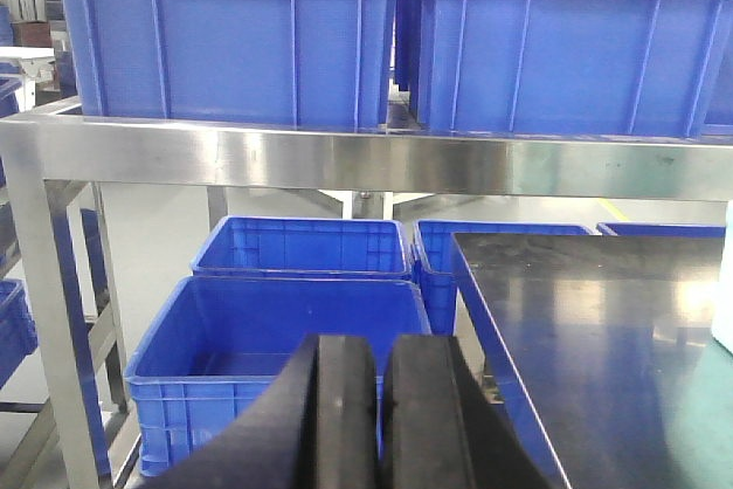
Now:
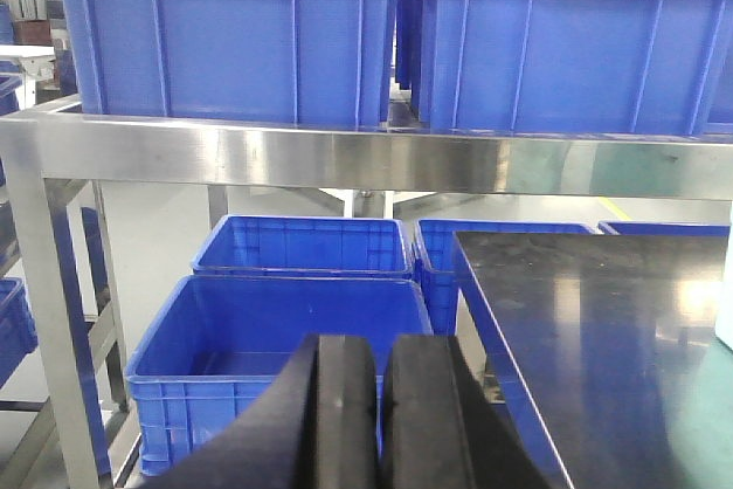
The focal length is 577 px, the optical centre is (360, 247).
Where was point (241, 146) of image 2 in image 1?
[240, 148]
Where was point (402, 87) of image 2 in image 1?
[401, 88]
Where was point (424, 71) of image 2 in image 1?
[423, 73]
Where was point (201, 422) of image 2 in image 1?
[201, 423]
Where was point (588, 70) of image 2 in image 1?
[586, 72]
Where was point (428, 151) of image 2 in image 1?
[427, 152]
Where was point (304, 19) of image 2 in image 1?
[303, 21]
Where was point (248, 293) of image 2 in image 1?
[247, 294]
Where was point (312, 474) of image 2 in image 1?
on the gripper
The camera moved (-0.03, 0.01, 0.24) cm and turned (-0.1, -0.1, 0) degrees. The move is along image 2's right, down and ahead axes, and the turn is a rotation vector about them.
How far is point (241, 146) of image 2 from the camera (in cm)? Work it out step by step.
Match in image 1: (240, 148)
Lens distortion: small
With the camera's turn undone = (240, 148) rotated by (0.1, 0.1, 0) degrees = (241, 147)
Shift in y = 147 - 146 = 1 px, too small to triangulate
Estimated depth ~ 57.1 cm
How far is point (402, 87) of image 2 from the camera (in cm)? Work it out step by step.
Match in image 1: (401, 88)
Lens distortion: small
With the camera's turn undone = (401, 88) rotated by (0.1, 0.1, 0) degrees = (402, 87)
Shift in x = 402 - 402 = 0 px, too small to triangulate
Estimated depth ~ 79.0 cm
